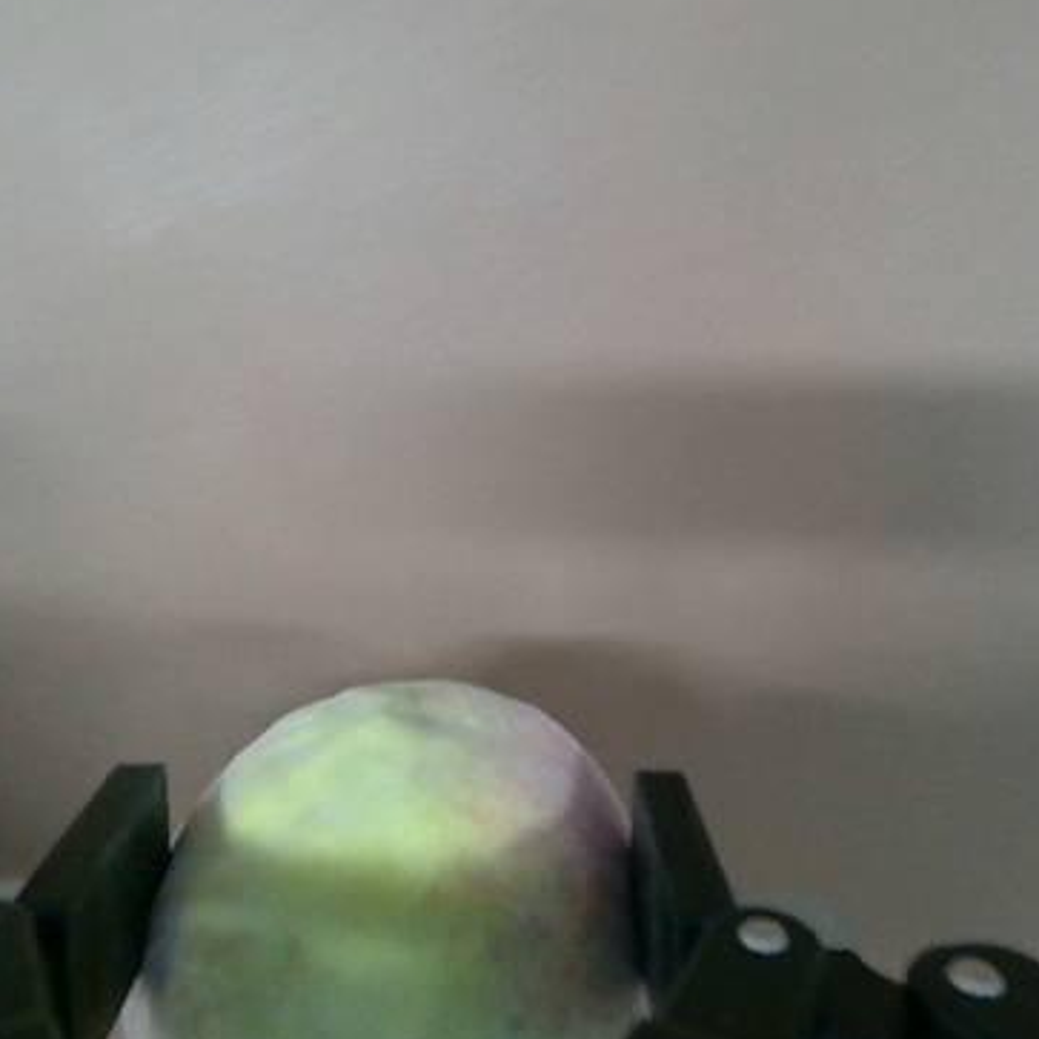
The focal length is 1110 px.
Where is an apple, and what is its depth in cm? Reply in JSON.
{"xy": [393, 914], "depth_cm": 12.2}
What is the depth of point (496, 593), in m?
0.214
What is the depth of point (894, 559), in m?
0.204
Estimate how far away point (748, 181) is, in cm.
19.9
